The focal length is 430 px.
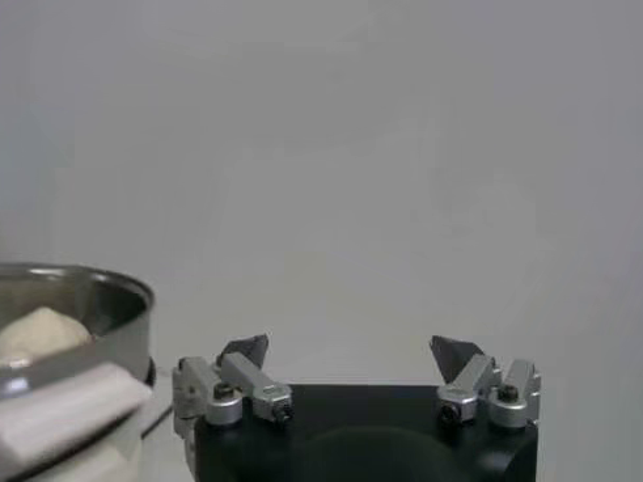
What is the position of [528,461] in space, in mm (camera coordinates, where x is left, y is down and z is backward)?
(-66, 70, -134)

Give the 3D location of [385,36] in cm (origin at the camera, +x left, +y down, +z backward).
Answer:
(-7.7, -24.4, -50.9)

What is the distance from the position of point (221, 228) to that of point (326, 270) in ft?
0.589

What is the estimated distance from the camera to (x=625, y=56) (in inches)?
15.90

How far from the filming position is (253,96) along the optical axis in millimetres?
597

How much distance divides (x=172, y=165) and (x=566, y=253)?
21.78 inches

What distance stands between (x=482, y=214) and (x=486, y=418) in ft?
1.152

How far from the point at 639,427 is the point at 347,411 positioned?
0.430 meters

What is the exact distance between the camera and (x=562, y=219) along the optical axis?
17.04 inches

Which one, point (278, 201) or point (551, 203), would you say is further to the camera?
point (278, 201)

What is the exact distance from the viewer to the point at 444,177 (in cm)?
48.4

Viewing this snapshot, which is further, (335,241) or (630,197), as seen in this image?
(335,241)

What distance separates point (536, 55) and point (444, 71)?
0.094m

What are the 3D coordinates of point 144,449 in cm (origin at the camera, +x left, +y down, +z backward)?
(21.1, 25.0, -51.3)

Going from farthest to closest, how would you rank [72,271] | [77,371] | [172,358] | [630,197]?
[172,358] > [72,271] > [630,197] > [77,371]

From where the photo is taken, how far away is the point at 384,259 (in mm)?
527

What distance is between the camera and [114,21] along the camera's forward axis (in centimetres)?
70.1

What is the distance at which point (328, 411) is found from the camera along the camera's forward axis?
151 mm

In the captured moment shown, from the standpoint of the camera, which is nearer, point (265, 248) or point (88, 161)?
point (265, 248)

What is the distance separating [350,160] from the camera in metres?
0.539

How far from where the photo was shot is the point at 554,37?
0.430 meters

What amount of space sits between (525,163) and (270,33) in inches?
14.62

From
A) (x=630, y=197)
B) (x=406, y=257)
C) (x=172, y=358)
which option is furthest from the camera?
(x=172, y=358)
